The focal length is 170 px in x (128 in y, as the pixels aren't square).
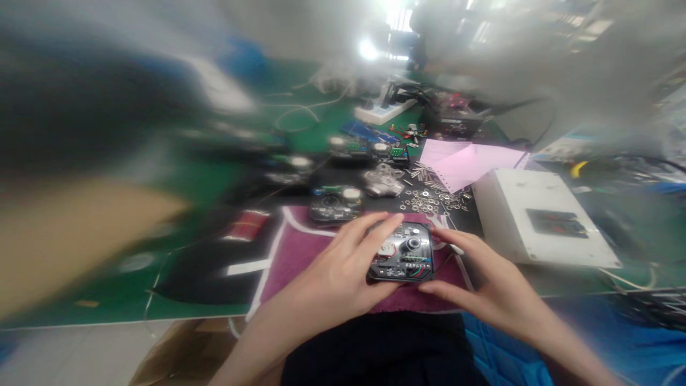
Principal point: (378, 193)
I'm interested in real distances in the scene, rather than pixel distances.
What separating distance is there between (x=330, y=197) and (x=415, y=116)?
55.9 centimetres

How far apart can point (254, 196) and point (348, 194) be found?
17.8 centimetres

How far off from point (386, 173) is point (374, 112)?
31.6 cm

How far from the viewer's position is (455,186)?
35.2 cm

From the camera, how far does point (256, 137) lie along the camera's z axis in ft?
1.08

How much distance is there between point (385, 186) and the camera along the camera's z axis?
30.9 centimetres

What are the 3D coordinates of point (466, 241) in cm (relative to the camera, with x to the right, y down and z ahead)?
(10.1, 7.4, 19.4)

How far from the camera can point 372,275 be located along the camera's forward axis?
0.629ft

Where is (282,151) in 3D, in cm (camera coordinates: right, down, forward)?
(-18.5, -10.6, 32.2)

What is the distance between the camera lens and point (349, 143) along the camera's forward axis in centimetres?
33.1

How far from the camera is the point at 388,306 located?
216 millimetres

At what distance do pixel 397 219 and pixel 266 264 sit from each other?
202 mm

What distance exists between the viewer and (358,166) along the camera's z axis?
1.501 feet

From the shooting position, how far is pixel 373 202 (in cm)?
32.5

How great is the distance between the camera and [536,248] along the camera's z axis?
8.39 inches

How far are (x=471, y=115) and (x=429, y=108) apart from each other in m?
0.11

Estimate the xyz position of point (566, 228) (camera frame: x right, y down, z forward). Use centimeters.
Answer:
(25.0, 6.4, 22.4)

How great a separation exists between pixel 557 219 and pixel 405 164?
259 mm
